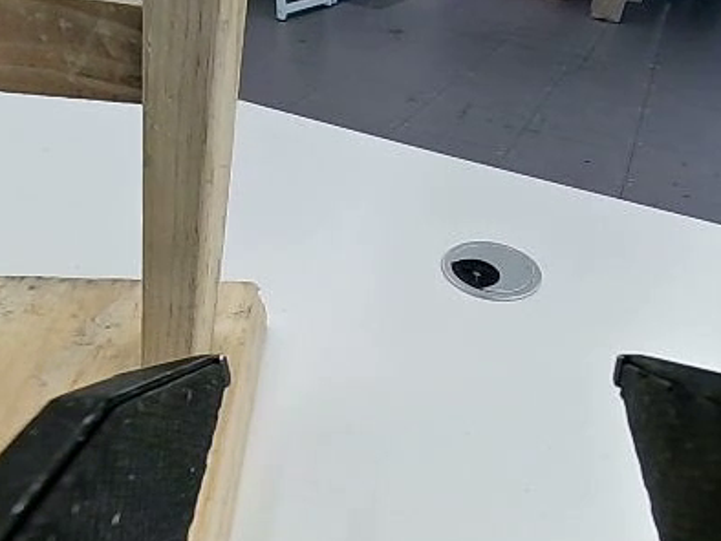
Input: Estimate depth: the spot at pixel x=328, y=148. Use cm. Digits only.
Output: 45
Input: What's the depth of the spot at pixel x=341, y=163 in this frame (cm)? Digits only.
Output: 43
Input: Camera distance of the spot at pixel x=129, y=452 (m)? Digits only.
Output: 0.07
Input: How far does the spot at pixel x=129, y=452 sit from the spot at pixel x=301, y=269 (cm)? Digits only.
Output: 25
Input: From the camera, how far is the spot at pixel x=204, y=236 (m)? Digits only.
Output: 0.15
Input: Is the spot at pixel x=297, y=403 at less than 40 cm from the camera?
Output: Yes
